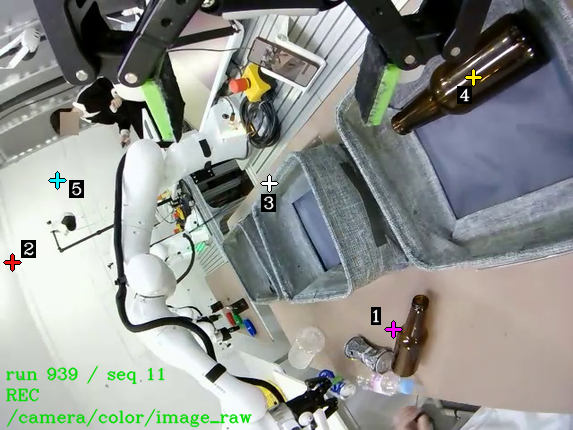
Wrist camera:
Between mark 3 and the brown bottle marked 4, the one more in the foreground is the brown bottle marked 4.
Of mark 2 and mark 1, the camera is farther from mark 2.
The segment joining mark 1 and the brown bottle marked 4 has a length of 479 millimeters.
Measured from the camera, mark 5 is 3040 millimeters away.
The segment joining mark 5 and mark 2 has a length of 1080 millimeters.
